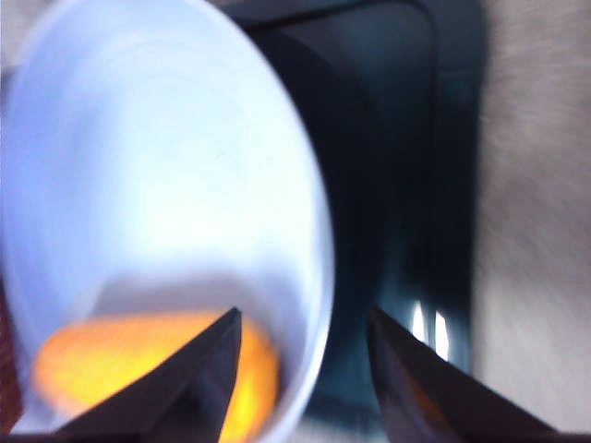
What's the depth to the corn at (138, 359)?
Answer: 5.9 inches.
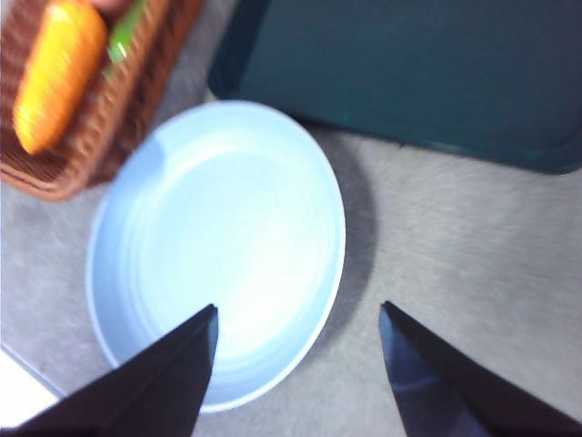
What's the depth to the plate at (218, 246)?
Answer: 11.5 inches.
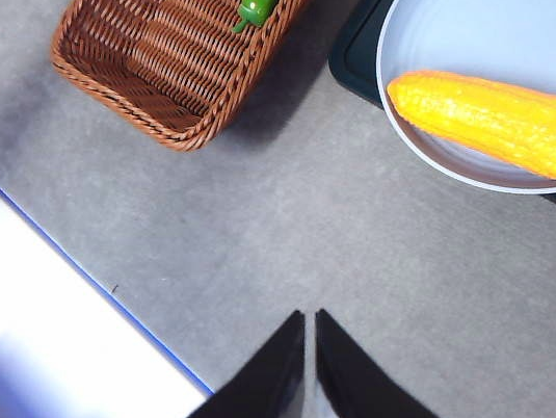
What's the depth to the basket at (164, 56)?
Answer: 17.2 inches.
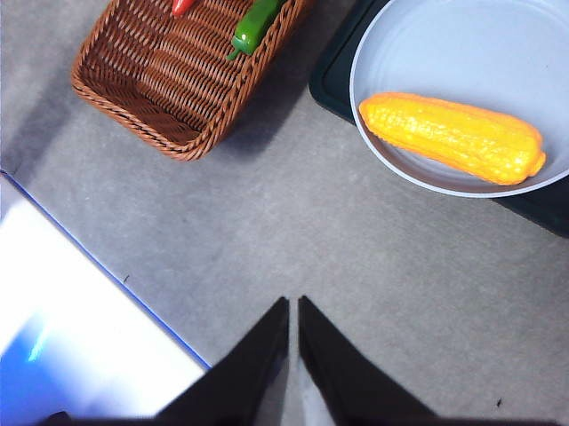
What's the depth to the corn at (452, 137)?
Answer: 11.1 inches.
